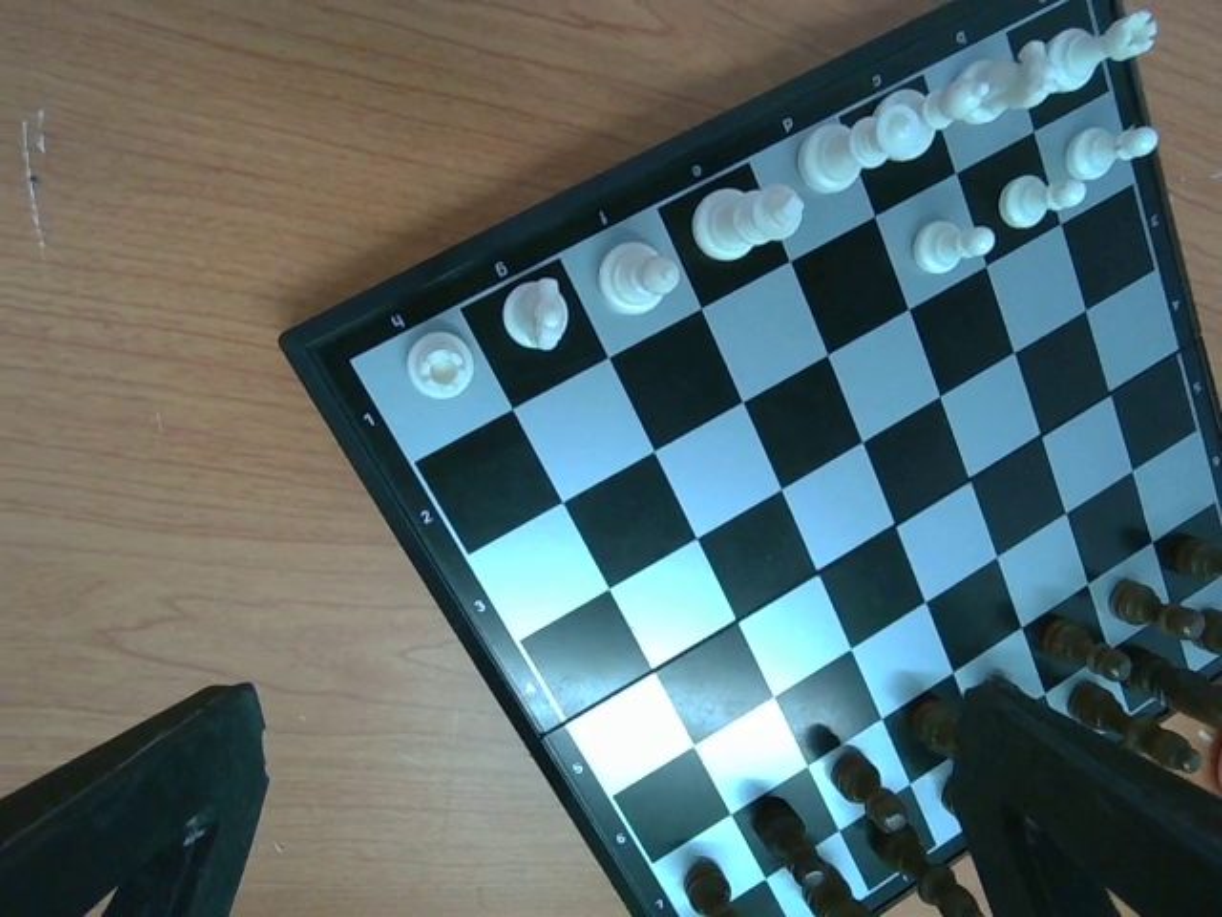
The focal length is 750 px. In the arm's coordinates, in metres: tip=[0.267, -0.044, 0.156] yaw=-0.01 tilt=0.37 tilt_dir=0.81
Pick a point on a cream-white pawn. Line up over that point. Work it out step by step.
Cream-white pawn: at (1096, 151)
Spot straight below the gripper: (497, 510)
Gap right in the image ≈ 0.190 m
Gap up in the image ≈ 0.108 m
Image right, in the arm's axes = (cos(yaw), sin(yaw)) = (cos(-0.01), sin(-0.01)) = (1.000, -0.010)
Image up, in the arm's axes = (-sin(yaw), cos(yaw)) = (0.010, 1.000)
Move = gap right × image right + gap up × image up = 0.190 × (1.000, -0.010) + 0.108 × (0.010, 1.000) = (0.191, 0.106) m
New position = tip + move = (0.267, -0.044) + (0.191, 0.106) = (0.458, 0.062) m
Length of the move = √(0.191² + 0.106²) = 0.218 m
Lined up already (within 0.02 m)? 0.218 ≥ 0.02, so no
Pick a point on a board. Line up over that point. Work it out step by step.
Board: at (783, 505)
Spot straight below the gripper: (497, 510)
Gap right in the image ≈ 0.091 m
Gap up in the image ≈ -0.003 m
Image right, in the arm's axes = (cos(yaw), sin(yaw)) = (cos(-0.01), sin(-0.01)) = (1.000, -0.010)
Image up, in the arm's axes = (-sin(yaw), cos(yaw)) = (0.010, 1.000)
Move = gap right × image right + gap up × image up = 0.091 × (1.000, -0.010) + (-0.003) × (0.010, 1.000) = (0.091, -0.004) m
New position = tip + move = (0.267, -0.044) + (0.091, -0.004) = (0.358, -0.048) m
Length of the move = √(0.091² + (-0.004)²) = 0.091 m
Lined up already (within 0.02 m)? 0.091 ≥ 0.02, so no
